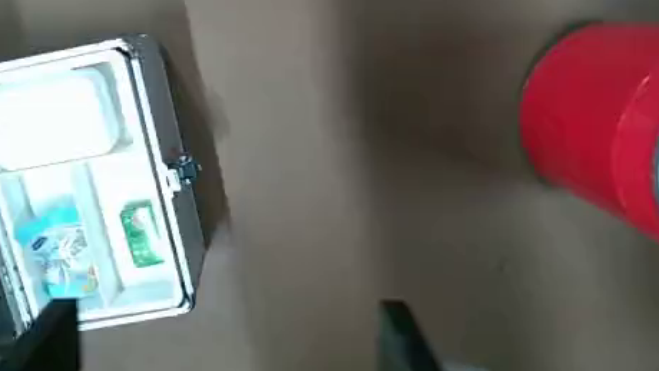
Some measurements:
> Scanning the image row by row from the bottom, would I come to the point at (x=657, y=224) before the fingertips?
no
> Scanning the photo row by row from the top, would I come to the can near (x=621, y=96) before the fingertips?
yes
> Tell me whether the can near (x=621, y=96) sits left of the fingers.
no
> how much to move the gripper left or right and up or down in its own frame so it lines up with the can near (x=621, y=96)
0.291m to the right / 0.043m up
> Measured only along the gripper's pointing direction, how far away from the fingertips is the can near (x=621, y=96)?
0.298m
